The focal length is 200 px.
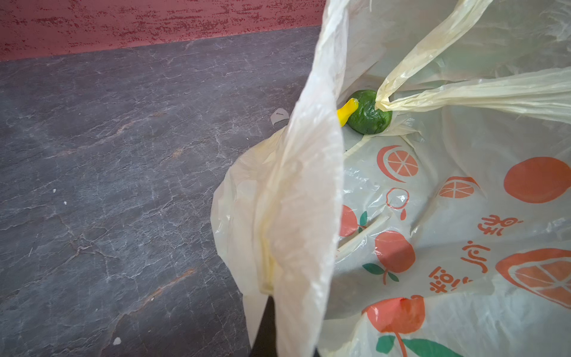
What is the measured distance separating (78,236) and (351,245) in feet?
1.064

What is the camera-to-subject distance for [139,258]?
0.224 metres

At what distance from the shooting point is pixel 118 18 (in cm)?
45.1

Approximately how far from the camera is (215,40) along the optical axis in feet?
1.637

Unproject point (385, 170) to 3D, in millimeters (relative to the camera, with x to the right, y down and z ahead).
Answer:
(143, -9, 280)

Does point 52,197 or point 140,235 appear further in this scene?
point 52,197

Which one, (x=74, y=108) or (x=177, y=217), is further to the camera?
(x=74, y=108)

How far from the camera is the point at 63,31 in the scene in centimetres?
44.2

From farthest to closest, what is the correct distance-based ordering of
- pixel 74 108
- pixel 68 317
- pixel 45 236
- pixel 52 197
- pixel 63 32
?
pixel 63 32 → pixel 74 108 → pixel 52 197 → pixel 45 236 → pixel 68 317

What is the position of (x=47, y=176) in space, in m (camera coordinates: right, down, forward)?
(-0.327, -0.001, 0.277)

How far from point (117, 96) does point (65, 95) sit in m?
0.096

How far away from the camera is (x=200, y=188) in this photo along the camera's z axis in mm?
274

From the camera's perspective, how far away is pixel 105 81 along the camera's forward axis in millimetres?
397

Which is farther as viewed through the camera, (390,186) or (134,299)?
(390,186)

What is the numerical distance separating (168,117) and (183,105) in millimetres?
36

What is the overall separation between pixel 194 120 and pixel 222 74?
0.452ft

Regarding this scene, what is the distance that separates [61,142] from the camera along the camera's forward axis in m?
0.311

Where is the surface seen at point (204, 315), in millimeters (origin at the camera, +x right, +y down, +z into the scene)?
(-78, 128, 198)

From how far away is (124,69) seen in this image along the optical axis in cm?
42.3

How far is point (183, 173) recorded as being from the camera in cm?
28.6

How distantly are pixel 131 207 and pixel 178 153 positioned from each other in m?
0.093

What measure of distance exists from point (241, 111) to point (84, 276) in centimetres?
29.1

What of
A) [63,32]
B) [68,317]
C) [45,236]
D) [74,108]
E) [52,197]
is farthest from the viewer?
[63,32]
